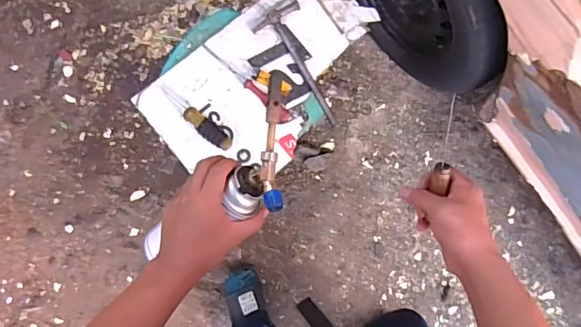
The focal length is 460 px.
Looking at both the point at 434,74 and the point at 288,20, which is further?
the point at 434,74

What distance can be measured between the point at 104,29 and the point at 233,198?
979mm

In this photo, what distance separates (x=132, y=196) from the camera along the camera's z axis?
1.297 m

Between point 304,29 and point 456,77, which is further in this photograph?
point 456,77

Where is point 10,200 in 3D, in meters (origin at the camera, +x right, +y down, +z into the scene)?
(-0.764, 0.101, 1.247)

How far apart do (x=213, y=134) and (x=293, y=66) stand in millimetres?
203

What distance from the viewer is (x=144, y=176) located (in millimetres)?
1310

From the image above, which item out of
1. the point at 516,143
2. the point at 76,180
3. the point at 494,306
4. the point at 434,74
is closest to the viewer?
the point at 494,306

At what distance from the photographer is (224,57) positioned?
2.879 ft

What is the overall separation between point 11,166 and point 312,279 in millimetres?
879

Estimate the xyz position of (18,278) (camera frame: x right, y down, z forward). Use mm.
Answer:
(-735, 311, 1237)

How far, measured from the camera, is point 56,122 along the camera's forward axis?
1.264 meters

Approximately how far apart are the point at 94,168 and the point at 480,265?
1.134 m

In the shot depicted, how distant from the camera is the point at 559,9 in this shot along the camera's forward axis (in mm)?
668

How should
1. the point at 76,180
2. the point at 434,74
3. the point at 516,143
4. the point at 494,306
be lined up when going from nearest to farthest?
the point at 494,306 < the point at 516,143 < the point at 434,74 < the point at 76,180

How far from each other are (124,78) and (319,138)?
1.921 ft

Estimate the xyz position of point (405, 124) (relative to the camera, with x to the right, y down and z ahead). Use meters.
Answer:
(0.339, -0.114, 1.349)

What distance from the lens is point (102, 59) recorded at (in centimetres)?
128.8

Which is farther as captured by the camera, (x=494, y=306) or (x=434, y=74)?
(x=434, y=74)

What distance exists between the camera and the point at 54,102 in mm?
1258

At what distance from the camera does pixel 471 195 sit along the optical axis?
48.7 cm

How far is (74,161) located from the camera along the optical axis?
50.53 inches

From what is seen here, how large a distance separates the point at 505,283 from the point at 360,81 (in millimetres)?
977
